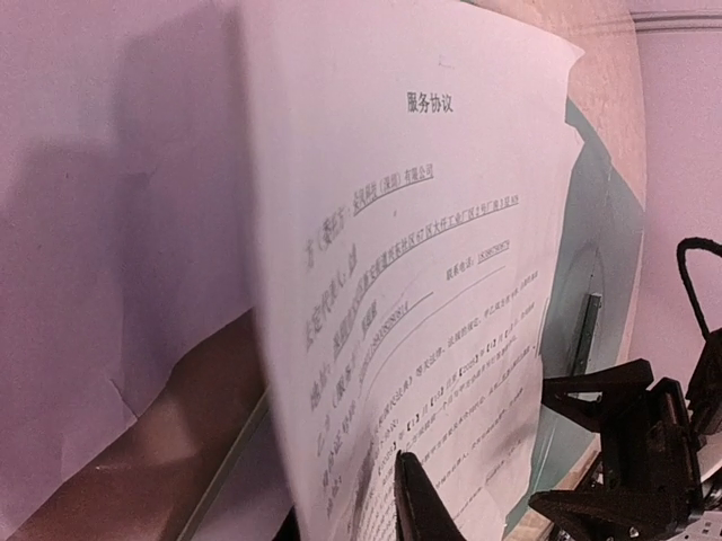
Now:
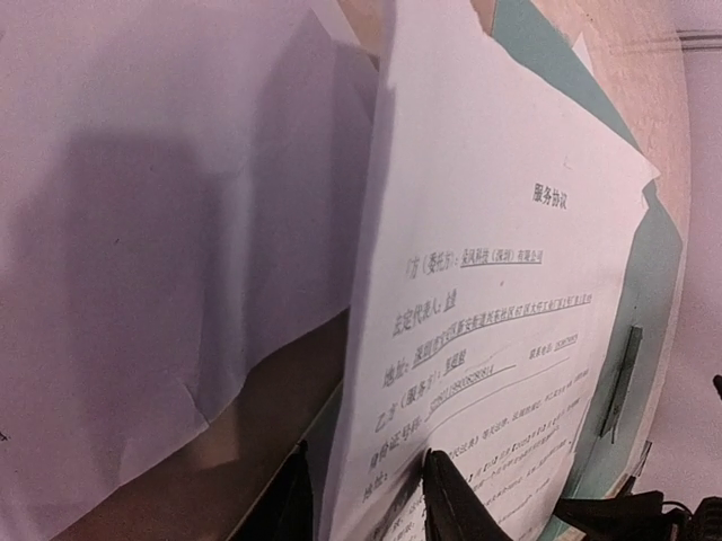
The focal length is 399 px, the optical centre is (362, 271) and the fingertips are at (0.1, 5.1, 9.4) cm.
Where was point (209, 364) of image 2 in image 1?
[133, 360]
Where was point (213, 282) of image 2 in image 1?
[131, 281]
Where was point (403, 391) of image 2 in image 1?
[331, 392]
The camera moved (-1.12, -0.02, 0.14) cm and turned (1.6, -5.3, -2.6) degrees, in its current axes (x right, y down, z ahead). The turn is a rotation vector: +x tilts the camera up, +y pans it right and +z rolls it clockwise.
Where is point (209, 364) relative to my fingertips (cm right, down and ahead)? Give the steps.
In image 1: (133, 360)
Lens distortion: too large to triangulate
Depth ~ 7.6 cm
Right of the camera ~ -3.1 cm
Down from the camera ~ 1.9 cm
Offset = (right, down, depth) - fingertips = (-3.1, 1.9, 7.6) - (0.1, 5.1, 9.4) = (-3.2, -3.2, -1.8) cm
Between the fingers? no
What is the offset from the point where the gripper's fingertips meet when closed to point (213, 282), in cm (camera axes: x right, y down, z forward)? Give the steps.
In image 1: (131, 281)
Lens distortion: too large to triangulate
Depth ~ 7.5 cm
Right of the camera = (x - centre x) * depth / focal length = (213 - 362) * 7.5 / 399 = -2.8 cm
Down from the camera = (y - centre y) * depth / focal length = (282 - 271) * 7.5 / 399 = 0.2 cm
Offset = (right, down, depth) - fingertips = (-2.8, 0.2, 7.5) - (0.1, 5.1, 9.4) = (-2.9, -4.9, -1.9) cm
Between the fingers? no
